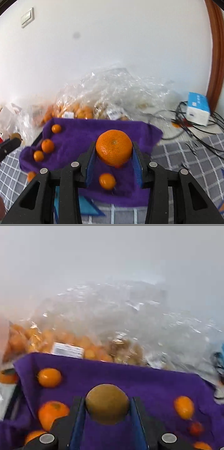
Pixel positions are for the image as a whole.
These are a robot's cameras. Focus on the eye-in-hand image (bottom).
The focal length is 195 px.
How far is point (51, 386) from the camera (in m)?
0.29
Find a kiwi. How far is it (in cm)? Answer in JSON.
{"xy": [107, 407], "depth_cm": 11.1}
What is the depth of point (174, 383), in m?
0.35
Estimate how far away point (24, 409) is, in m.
0.23
